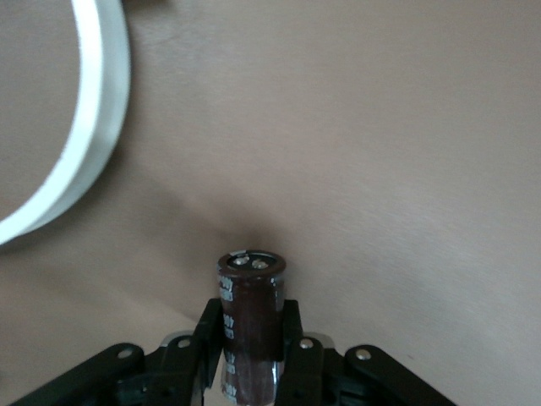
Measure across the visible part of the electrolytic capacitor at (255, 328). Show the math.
Physical size ≈ 2.5 cm
Edges: (223, 328), (282, 328)
Size in pixels = 282 - 223 = 59 px
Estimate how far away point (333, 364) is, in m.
0.113
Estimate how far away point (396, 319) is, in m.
0.169
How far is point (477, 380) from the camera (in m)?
0.181
